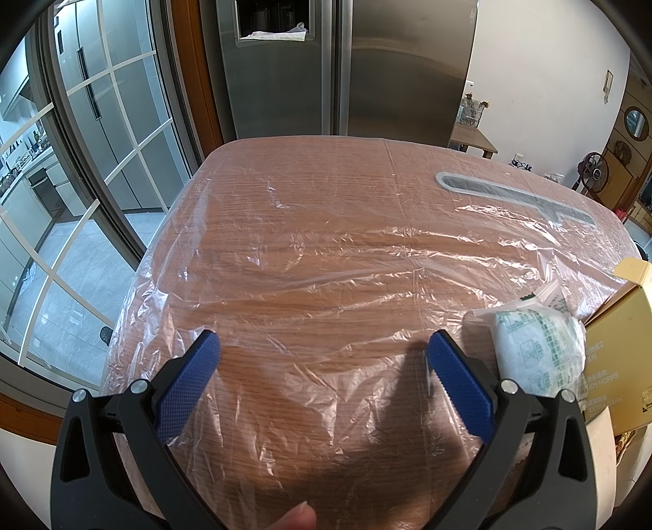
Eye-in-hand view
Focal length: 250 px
From point 134,145, how far is point 477,305 (inches)? Round it. Reply in plain English.
=> Roughly 36 inches.
Estimate depth: point 268,190. (in inches) Round it. Reply in plain English.
=> Around 7 inches.
What's nearer the camera in this picture, point 456,421 or point 178,421? Reply in plain English.
=> That would be point 178,421.
Let me check the distance from point 178,421 to point 456,421. (in inches) Round it. Reply in plain English.
=> Estimated: 5 inches.
What is the direct line distance between point 268,190 and point 498,230 (inches)? Round it. Reply in plain English.
=> The distance is about 7 inches.
